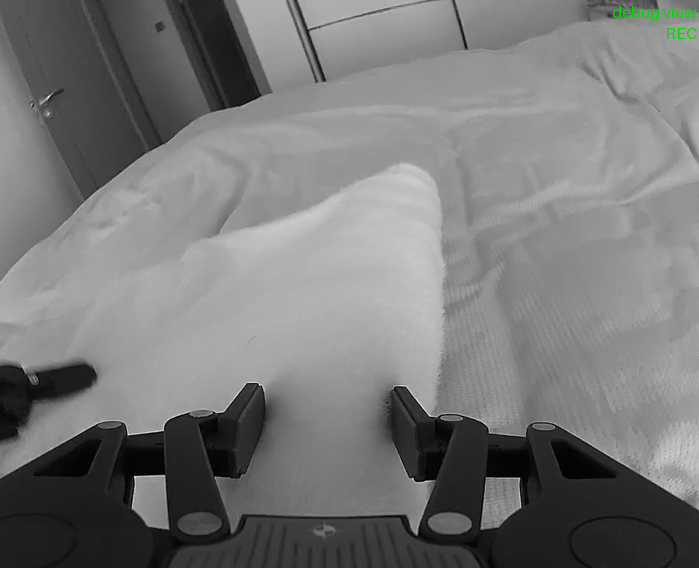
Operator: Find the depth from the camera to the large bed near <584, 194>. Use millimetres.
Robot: 354 mm
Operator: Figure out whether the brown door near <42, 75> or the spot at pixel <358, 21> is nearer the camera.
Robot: the brown door near <42, 75>
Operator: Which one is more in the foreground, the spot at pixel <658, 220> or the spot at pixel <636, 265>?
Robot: the spot at pixel <636, 265>
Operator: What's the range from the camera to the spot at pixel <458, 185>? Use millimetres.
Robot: 438 mm
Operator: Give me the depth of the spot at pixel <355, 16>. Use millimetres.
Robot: 1795 mm
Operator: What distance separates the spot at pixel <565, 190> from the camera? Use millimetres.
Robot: 367 mm
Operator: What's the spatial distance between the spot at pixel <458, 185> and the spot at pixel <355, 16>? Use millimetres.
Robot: 1832 mm
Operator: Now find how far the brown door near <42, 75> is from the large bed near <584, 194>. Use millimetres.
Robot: 2107 mm
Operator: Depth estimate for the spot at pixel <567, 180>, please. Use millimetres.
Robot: 380 mm
